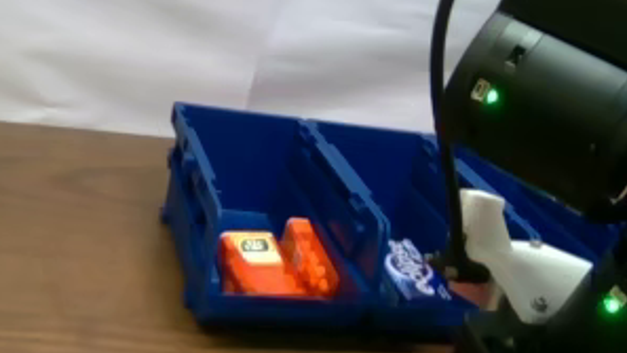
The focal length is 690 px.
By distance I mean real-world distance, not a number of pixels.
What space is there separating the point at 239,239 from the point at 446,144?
19.1 cm

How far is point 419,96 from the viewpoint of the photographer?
690mm

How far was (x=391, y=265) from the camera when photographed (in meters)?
0.462

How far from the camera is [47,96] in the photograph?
0.567 m

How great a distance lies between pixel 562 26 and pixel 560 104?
0.084ft

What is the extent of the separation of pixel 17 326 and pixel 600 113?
11.34 inches

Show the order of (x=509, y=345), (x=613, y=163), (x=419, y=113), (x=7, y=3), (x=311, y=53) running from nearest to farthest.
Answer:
(x=613, y=163), (x=509, y=345), (x=7, y=3), (x=311, y=53), (x=419, y=113)

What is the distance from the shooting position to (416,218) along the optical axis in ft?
1.759

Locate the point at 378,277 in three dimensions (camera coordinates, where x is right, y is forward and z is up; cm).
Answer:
(3.5, 40.0, -5.8)

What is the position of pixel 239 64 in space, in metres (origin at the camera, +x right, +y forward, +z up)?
(-0.067, 0.612, 0.098)

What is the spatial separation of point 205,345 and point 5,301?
118 millimetres

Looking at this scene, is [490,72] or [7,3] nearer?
[490,72]

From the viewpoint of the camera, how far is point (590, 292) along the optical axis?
26.5 centimetres

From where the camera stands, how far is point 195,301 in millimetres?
383

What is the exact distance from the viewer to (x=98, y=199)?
0.491 m

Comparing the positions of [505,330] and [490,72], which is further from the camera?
[505,330]

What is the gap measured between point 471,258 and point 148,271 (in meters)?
0.204

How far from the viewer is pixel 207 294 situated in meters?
0.367

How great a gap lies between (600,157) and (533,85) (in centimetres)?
3.0

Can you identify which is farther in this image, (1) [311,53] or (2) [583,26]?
(1) [311,53]

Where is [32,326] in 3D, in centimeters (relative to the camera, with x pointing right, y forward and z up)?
(-15.3, 35.1, -8.2)

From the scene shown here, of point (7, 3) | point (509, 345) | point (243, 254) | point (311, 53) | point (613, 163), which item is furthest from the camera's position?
point (311, 53)

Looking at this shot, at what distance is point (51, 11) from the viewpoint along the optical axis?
537mm
